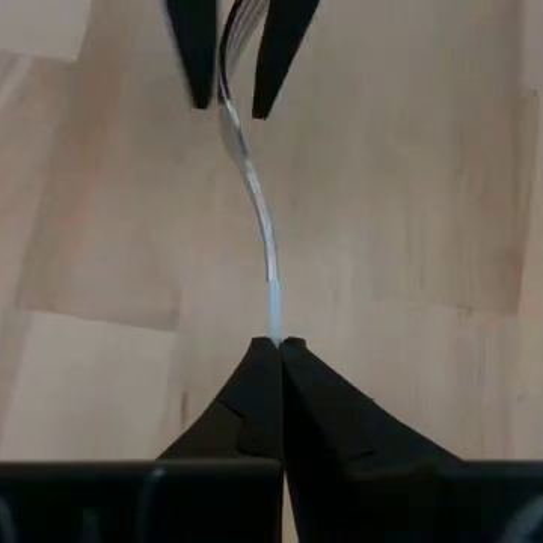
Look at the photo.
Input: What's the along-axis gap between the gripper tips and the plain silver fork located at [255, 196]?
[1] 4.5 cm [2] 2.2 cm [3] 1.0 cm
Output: 1
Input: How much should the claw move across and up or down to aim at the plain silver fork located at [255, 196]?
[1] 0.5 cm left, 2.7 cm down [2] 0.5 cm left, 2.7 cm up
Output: 2
